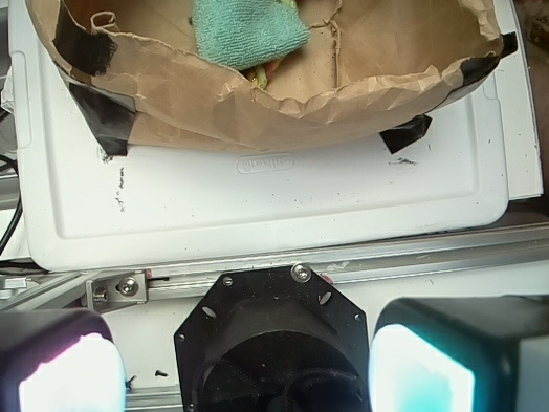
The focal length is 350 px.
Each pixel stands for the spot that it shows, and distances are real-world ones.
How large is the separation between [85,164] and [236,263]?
6.15 inches

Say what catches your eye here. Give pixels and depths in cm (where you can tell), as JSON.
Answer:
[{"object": "metal rail", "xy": [388, 253]}, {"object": "white tray", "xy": [282, 199], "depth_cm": 29.4}]

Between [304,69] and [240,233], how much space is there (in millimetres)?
147

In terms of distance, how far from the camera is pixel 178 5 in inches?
11.04

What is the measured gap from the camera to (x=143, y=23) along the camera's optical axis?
277mm

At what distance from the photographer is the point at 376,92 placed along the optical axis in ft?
0.57

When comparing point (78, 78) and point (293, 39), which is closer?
point (78, 78)

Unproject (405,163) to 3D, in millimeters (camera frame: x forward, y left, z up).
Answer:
(302, -111, 36)

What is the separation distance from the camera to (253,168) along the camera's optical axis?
0.29 m

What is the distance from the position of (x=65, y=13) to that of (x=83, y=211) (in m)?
0.17

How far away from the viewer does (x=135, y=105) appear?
18.7cm

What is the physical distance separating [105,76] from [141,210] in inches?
5.52

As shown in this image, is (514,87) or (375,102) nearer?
(375,102)

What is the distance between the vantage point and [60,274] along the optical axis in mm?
281

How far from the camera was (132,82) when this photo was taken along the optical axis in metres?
0.17

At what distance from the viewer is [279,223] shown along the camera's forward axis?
0.963ft

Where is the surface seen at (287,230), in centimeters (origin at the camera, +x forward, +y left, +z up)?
(29.4, -1.1, -2.0)
